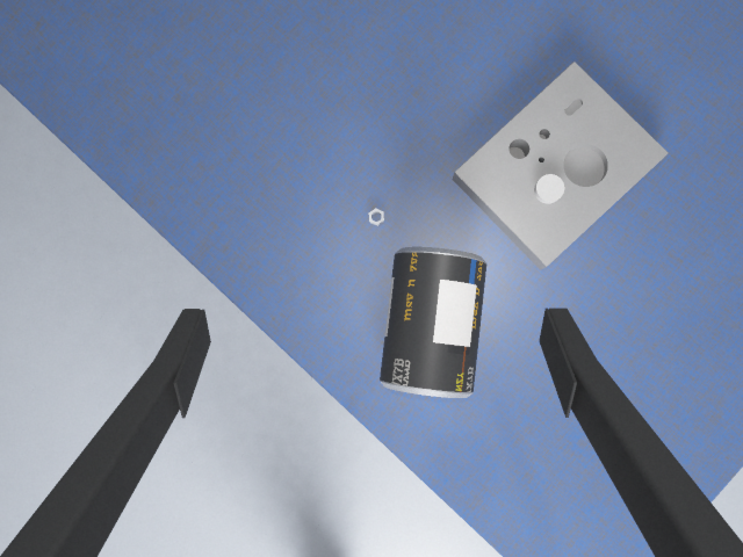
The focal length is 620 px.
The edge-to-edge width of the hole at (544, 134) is 9 millimeters.
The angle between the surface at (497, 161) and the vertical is 90 degrees.
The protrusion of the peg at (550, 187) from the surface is 9 millimeters.
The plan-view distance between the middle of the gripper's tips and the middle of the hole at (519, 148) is 184 millimeters.
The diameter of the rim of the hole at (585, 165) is 36 millimeters.
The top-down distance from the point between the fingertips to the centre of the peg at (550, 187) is 172 millimeters.
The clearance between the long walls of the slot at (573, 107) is 8 millimeters.
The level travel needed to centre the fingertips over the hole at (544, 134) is 206 millimeters.
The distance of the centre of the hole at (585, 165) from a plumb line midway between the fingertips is 209 millimeters.
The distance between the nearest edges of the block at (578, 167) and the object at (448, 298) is 37 millimeters.
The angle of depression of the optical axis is 84 degrees.
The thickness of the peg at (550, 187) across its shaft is 23 millimeters.
